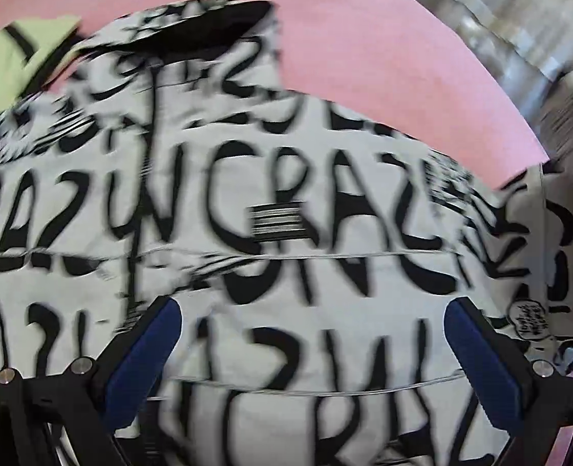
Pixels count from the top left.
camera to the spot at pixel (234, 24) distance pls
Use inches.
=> 12.8 inches
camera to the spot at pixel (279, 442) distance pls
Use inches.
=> 6.6 inches
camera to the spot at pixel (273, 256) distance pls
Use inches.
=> 9.3 inches
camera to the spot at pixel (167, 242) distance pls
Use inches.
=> 9.2 inches
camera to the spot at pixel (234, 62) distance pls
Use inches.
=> 12.3 inches
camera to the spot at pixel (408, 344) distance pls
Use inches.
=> 8.1 inches
